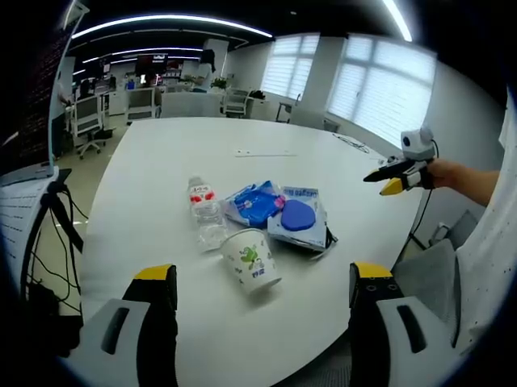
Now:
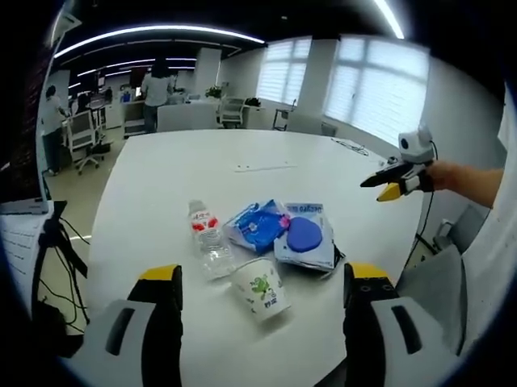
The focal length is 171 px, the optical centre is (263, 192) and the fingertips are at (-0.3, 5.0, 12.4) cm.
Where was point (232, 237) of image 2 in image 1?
[228, 213]
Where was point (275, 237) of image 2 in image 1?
[269, 215]
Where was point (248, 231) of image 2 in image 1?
[243, 207]
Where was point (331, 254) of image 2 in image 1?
[323, 235]
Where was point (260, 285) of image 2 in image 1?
[249, 254]
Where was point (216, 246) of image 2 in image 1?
[211, 217]
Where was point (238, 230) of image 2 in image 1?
[234, 205]
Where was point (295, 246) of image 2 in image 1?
[288, 225]
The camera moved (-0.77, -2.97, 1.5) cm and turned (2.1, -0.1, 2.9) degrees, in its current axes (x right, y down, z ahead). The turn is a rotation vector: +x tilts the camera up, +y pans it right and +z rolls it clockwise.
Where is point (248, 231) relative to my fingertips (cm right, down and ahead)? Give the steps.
In image 1: (243, 207)
Lens distortion: small
Without the rotation = (243, 207) rotated by (-2.1, 0.1, -2.9) degrees = (244, 214)
Disparity in y = 214 - 231 = -17 px
Pixels from centre = 214 - 192 = 22 px
Depth = (focal length × move down - pixels from centre × move ahead) / disparity = (171 × (-2.97) - 22 × 1.5) / (-17) = (-507.87 - 33) / (-17) = -540.87 / (-17) = 31.8 cm
Right of the camera ≈ -2.8 cm
Down from the camera ≈ 7.6 cm
Offset = (right, down, depth) - fingertips = (-2.8, 7.6, 31.8) - (-0.3, 5.0, 12.4) = (-2.5, 2.6, 19.4) cm
Between the fingers? no
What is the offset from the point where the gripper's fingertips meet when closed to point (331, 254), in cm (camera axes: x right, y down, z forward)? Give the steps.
In image 1: (323, 235)
Lens distortion: too large to triangulate
Depth by eye ≈ 28.3 cm
Right of the camera ≈ 12.7 cm
Down from the camera ≈ 11.6 cm
Offset = (right, down, depth) - fingertips = (12.7, 11.6, 28.3) - (-0.3, 5.0, 12.4) = (13.0, 6.6, 15.9) cm
Between the fingers? no
